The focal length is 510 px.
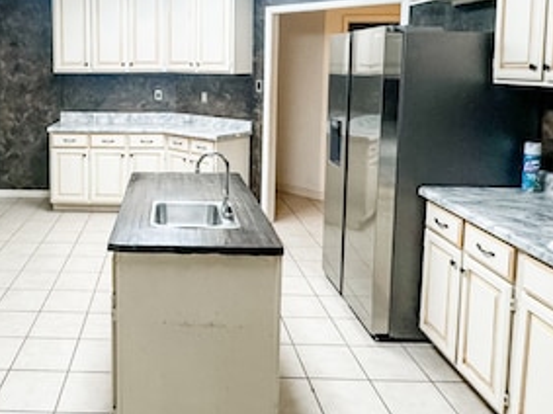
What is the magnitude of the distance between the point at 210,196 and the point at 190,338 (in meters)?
0.80

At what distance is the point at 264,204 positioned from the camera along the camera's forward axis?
5056 millimetres

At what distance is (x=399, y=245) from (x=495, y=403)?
30.6 inches

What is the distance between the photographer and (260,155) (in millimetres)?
5029

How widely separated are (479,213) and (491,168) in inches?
23.2

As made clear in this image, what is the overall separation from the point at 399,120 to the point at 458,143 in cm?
33

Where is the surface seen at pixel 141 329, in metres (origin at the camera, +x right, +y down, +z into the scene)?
(-0.52, 0.45, 1.96)

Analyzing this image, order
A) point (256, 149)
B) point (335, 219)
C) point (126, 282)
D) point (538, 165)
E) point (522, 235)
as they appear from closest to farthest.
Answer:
point (126, 282) → point (522, 235) → point (538, 165) → point (335, 219) → point (256, 149)

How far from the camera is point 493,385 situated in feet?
8.41

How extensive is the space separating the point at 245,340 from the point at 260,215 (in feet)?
1.70

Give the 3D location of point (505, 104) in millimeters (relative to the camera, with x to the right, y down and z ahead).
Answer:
(1128, -565, 2957)

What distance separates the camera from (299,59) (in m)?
5.76

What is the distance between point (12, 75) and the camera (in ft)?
16.0

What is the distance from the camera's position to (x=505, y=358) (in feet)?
8.09

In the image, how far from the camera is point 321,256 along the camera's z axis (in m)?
4.33

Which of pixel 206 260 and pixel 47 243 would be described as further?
pixel 47 243

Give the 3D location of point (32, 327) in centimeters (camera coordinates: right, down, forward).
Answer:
(-141, 69, 286)

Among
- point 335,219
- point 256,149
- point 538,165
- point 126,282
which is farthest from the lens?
point 256,149

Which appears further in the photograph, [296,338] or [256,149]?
[256,149]

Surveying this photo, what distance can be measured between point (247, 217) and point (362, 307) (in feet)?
4.26

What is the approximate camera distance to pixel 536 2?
8.08 ft

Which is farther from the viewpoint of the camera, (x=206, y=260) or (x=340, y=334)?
(x=340, y=334)

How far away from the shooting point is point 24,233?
427cm
